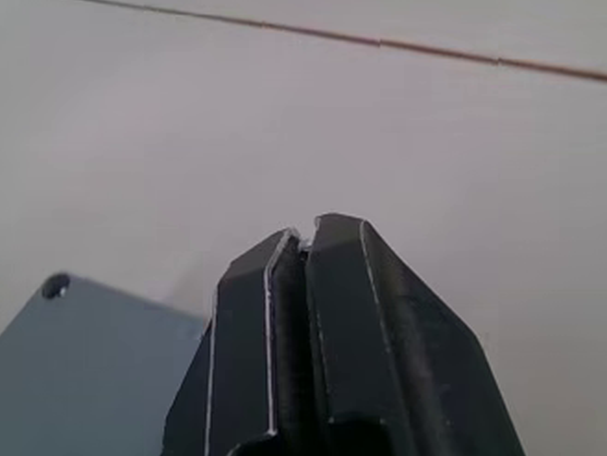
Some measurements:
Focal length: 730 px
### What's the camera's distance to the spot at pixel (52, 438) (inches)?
4.8 inches

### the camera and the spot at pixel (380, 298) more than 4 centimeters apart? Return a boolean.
true

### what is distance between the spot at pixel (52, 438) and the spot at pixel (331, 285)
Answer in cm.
7.3 centimeters

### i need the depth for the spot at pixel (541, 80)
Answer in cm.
25.2 centimeters

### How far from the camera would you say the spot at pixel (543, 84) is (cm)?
25.0 centimeters

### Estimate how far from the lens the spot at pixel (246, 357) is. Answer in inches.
2.8 inches

